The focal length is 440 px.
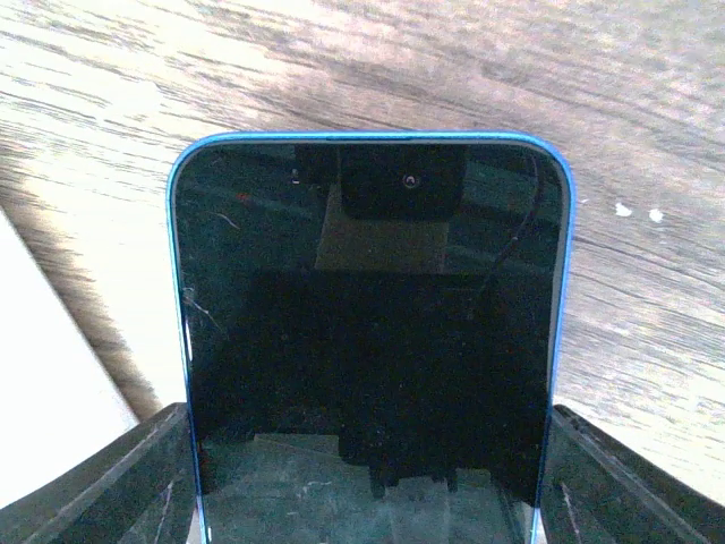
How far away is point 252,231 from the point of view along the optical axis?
8.0 cm

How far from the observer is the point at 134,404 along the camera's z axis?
117mm

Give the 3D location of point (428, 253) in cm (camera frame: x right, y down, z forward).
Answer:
(1.2, -0.3, 8.1)

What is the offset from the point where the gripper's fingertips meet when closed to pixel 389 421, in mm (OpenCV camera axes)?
(4, -5, -9)

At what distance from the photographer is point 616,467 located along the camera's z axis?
0.066m

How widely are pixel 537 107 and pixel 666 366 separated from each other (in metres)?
0.076

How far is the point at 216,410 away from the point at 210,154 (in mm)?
49

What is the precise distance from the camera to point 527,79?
10.0cm

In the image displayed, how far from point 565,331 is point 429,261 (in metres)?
0.054

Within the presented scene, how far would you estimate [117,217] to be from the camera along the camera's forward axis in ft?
0.348

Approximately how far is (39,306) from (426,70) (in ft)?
0.364

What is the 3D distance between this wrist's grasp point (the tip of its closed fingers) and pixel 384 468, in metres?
0.009

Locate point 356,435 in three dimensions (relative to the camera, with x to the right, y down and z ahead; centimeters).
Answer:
(-0.1, 3.2, 8.7)

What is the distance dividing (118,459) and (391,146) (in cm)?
6.7

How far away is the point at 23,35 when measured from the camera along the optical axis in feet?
0.320

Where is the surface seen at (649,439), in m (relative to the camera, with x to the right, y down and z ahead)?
(0.079, 0.046, 0.120)

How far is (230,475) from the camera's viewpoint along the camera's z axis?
0.090 m

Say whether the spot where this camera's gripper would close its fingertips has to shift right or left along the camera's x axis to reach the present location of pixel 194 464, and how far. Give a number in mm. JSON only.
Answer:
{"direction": "left", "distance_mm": 37}

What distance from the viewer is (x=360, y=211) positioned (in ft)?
0.262

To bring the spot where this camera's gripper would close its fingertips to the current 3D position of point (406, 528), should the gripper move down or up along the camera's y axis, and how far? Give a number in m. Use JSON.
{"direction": "down", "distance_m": 0.019}

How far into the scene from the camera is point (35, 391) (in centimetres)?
11.5

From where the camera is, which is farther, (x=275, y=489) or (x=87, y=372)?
(x=87, y=372)

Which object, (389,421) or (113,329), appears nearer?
(389,421)

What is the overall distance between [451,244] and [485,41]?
0.051 meters
